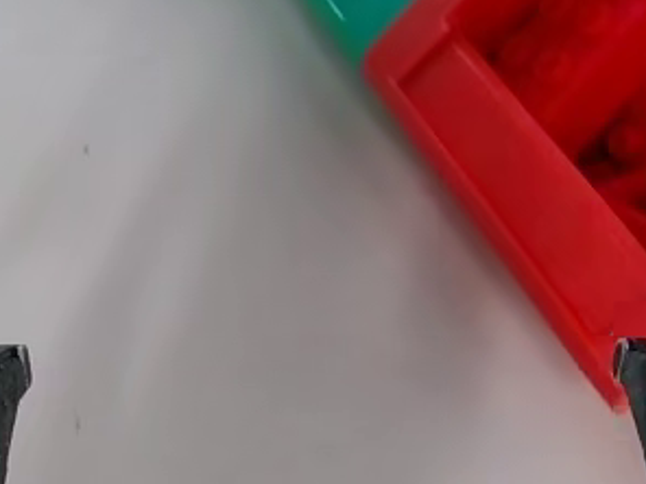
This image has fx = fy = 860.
From the lens, the point at (210, 221) is about 25.1 cm away.
From the lens, the red bin at (494, 149) is about 23.1 cm away.
Looking through the camera, the point at (142, 271) is about 23.7 cm away.
As far as I can tell, the point at (273, 94) is 28.6 cm from the camera.
The distance between the lens and the point at (367, 201) is 26.2 cm.
The z-distance from the camera to the point at (291, 25) is 30.8 cm.
Along the camera's viewing axis, the point at (315, 110) is 28.4 cm out.
